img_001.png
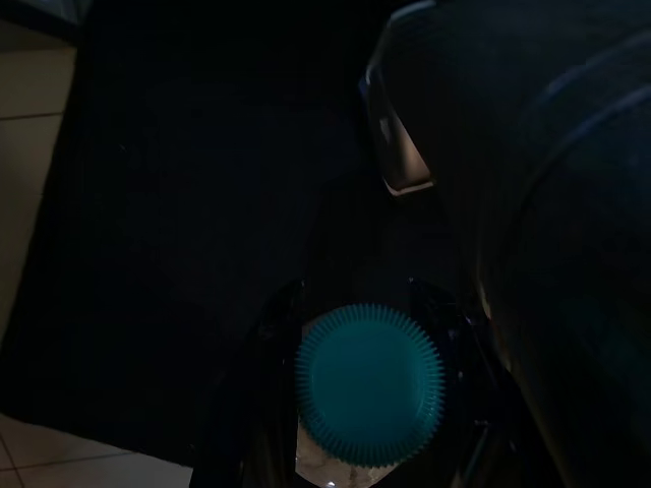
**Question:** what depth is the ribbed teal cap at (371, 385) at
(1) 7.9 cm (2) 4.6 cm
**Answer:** 1

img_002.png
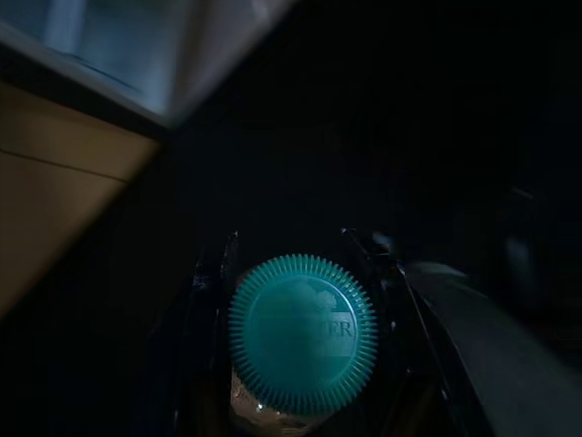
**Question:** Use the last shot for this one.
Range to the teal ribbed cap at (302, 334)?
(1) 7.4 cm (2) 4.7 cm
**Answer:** 1

